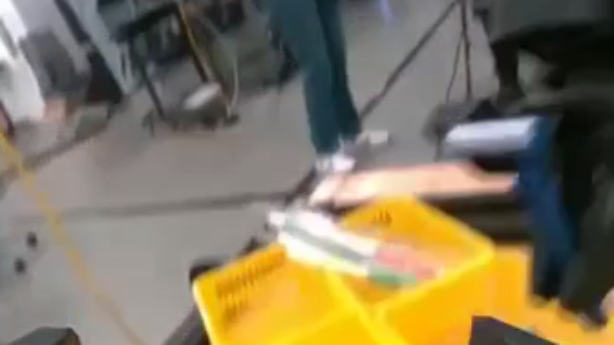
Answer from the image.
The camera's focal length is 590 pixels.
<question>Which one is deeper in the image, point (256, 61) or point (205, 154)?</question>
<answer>point (256, 61)</answer>
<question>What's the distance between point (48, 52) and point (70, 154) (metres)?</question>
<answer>0.89</answer>
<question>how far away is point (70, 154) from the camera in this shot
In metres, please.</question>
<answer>5.06</answer>
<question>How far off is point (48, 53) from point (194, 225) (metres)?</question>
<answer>2.68</answer>
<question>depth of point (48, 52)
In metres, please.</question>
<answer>4.76</answer>
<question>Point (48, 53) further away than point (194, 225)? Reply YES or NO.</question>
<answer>YES.</answer>
